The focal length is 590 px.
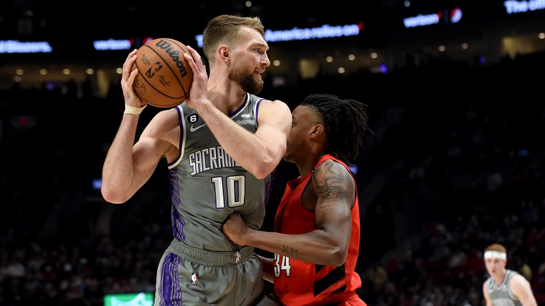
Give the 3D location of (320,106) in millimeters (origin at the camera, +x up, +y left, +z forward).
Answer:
(289, -300, 3666)

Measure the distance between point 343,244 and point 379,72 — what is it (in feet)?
60.5

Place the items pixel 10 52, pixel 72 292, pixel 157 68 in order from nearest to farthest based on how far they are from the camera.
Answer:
pixel 157 68 < pixel 72 292 < pixel 10 52

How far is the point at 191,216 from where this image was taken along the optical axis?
3080 mm

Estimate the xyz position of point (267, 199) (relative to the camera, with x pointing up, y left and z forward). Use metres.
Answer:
(-0.27, 0.03, 3.37)

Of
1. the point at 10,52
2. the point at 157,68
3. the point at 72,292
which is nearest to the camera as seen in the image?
the point at 157,68

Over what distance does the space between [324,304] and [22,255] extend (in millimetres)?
14958

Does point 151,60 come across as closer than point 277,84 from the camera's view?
Yes

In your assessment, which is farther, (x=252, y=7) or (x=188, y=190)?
(x=252, y=7)

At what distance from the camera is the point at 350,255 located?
11.1ft

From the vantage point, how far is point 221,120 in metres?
2.69

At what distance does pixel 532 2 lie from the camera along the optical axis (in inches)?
731

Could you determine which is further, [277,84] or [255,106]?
[277,84]

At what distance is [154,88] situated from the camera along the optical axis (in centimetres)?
272

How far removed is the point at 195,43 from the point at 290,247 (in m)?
20.5

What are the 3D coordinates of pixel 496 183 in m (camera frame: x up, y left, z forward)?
(-0.79, -5.91, 15.48)

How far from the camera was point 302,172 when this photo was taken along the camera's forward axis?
3654mm

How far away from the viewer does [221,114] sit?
271 cm

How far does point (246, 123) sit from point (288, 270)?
2.98 ft

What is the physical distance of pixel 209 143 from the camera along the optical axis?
9.81 feet

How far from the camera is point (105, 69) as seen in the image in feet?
86.5

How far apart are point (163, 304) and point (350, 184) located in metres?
1.21

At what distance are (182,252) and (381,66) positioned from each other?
72.2 feet
